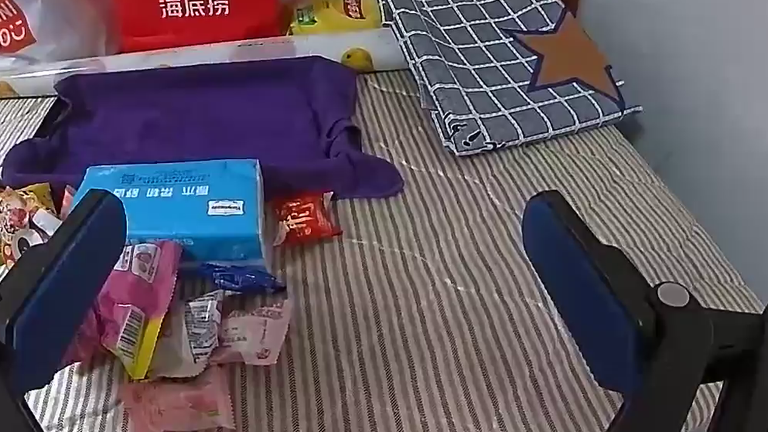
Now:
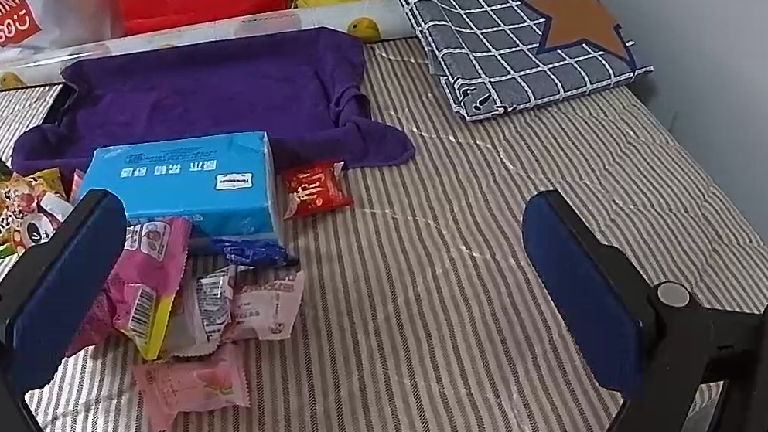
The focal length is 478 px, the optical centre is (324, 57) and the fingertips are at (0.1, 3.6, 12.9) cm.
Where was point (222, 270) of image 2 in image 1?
[210, 294]
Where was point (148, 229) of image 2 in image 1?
[139, 251]
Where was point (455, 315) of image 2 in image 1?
[439, 348]
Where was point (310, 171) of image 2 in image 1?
[300, 201]
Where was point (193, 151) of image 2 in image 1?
[186, 174]
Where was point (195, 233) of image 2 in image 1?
[185, 256]
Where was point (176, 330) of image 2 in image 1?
[164, 351]
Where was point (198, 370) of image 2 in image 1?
[184, 391]
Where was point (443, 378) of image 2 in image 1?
[426, 408]
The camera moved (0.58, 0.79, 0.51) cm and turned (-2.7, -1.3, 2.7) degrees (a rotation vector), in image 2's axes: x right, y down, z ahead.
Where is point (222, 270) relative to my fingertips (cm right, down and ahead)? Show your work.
Same point in image 1: (210, 294)
Lens distortion: too large to triangulate
Depth: about 30.2 cm
Right of the camera: about -7.1 cm
Down from the camera: about 14.7 cm
From the fingertips = (right, down, depth) - fingertips = (-7.1, 14.7, 30.2) - (0.1, 3.6, 12.9) = (-7.2, 11.1, 17.3) cm
Between the fingers? no
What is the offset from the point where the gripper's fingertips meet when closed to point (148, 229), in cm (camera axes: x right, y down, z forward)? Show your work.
Same point in image 1: (139, 251)
Lens distortion: too large to triangulate
Depth: about 28.8 cm
Right of the camera: about -11.8 cm
Down from the camera: about 11.5 cm
From the fingertips = (right, down, depth) - fingertips = (-11.8, 11.5, 28.8) - (0.1, 3.6, 12.9) = (-11.9, 7.9, 15.9) cm
Between the fingers? no
